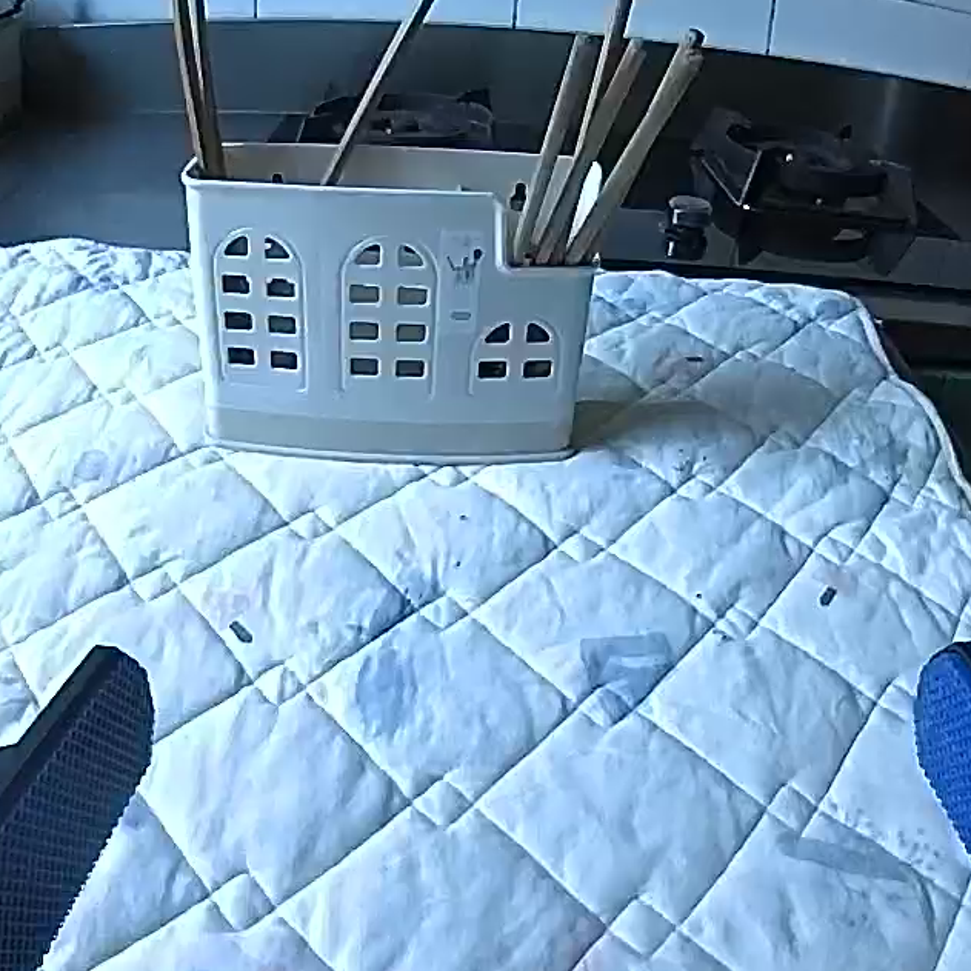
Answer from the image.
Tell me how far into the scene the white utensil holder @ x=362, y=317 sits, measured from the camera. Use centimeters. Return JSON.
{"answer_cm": 43.8}
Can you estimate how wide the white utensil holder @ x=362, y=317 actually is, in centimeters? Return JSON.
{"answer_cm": 18.7}
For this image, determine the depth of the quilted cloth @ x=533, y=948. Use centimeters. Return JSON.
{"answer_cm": 25.5}
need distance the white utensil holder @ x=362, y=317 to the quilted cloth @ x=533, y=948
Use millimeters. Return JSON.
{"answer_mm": 285}
